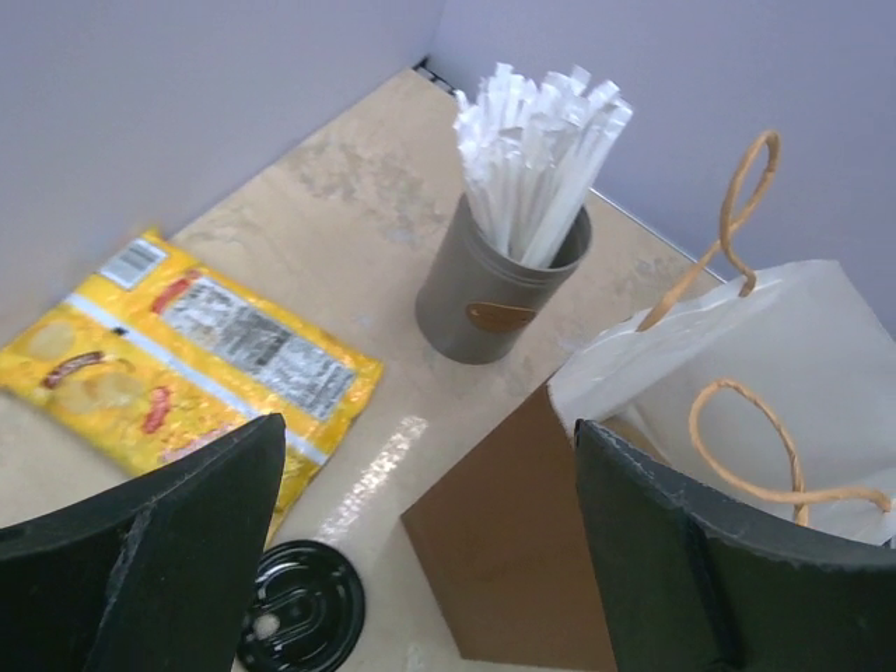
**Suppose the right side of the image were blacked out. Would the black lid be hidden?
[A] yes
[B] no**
B

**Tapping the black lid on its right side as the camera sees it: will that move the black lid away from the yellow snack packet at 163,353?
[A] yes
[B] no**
B

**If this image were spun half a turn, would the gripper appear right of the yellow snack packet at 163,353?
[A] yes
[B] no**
B

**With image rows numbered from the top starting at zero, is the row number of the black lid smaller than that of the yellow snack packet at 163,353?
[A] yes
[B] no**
B

